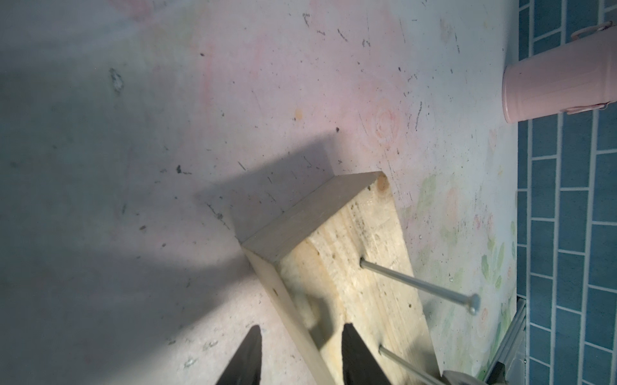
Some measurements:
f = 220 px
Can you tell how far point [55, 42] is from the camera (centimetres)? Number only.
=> 7.3
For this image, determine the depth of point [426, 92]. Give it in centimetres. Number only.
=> 21.7
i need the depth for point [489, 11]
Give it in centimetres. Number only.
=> 30.6
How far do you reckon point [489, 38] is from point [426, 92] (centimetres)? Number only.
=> 21.3
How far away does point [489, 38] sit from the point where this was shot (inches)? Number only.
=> 12.3
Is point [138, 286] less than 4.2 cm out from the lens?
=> Nope.
